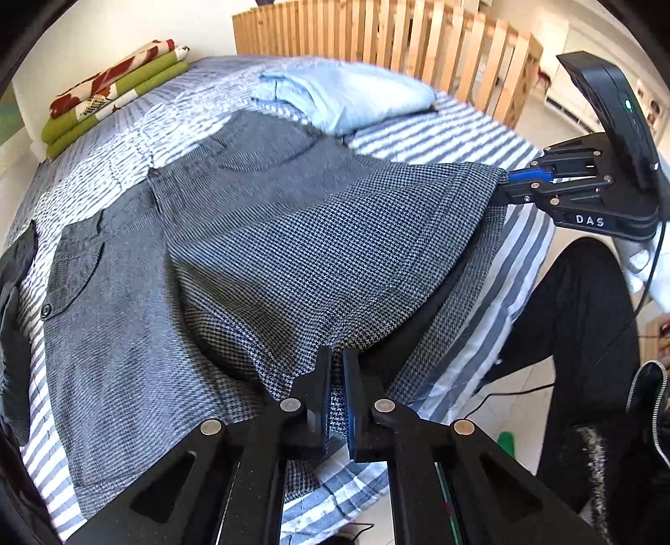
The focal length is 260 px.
How far is the point at <540, 171> away from the point at <161, 144> (mm)? Answer: 512 millimetres
Quick one: depth of the point at <312, 167> (mm)? Answer: 230 millimetres
Camera distance of the point at <219, 198> (mm)? Answer: 215 millimetres
Let me know the depth of the point at <264, 131>. (in mm) Answer: 266 millimetres
